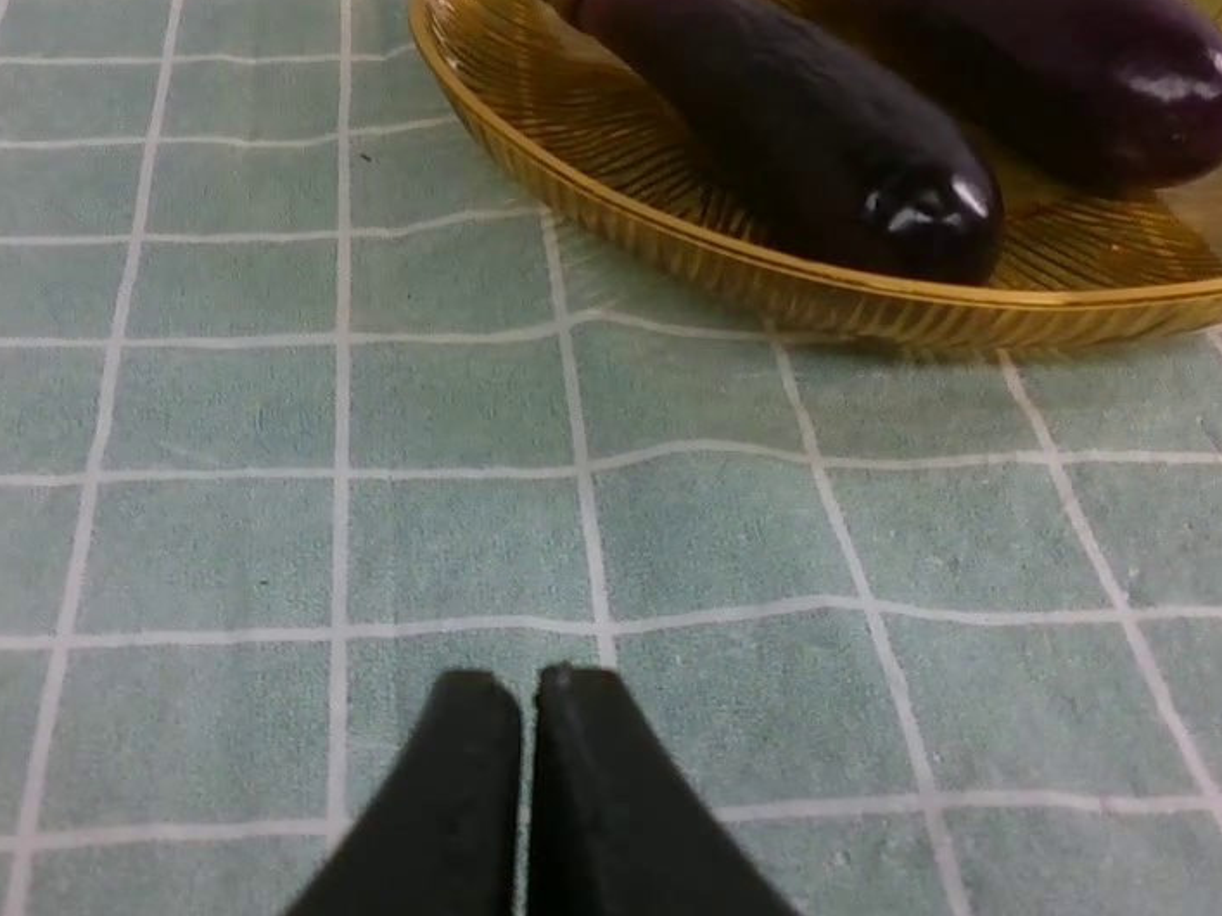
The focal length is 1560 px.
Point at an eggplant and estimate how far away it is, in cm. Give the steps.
Pixel: (863, 182)
Endpoints: (713, 175), (817, 25)
Size in the image = sqrt((817 - 713)**2 + (175 - 25)**2) = 183 px
True size ~ 4.0 cm
Distance from the camera = focal length * true size / size in the image = 1560 * 4.0 / 183 = 34.1 cm
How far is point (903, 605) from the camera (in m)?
0.277
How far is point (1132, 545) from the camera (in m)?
0.292
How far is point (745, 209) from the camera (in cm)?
35.9
